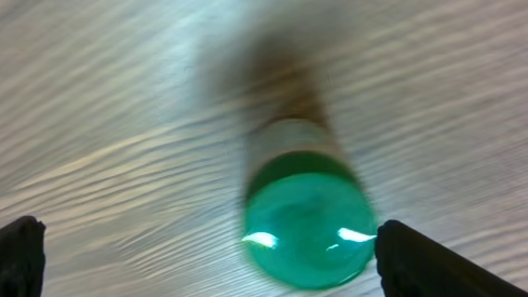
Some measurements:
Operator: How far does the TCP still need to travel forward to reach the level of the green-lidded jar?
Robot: It's 4.7 centimetres.
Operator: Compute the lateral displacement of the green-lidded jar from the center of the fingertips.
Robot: 3.9 centimetres to the right, approximately.
